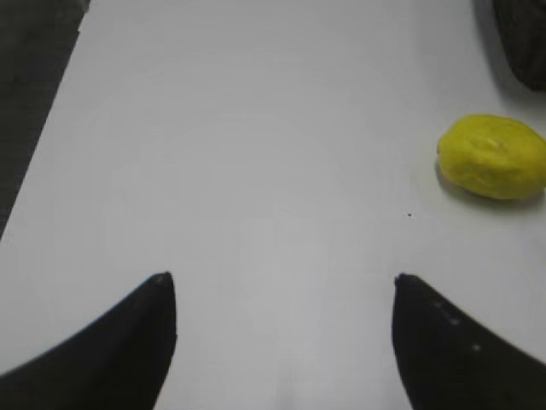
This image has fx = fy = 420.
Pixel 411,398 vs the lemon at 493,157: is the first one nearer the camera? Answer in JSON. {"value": true}
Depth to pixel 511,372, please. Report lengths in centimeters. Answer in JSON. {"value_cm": 7.1}
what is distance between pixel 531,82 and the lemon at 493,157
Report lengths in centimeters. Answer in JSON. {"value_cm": 13.1}
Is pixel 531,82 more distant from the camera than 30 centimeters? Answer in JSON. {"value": true}
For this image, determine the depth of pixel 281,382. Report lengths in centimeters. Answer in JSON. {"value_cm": 28.8}
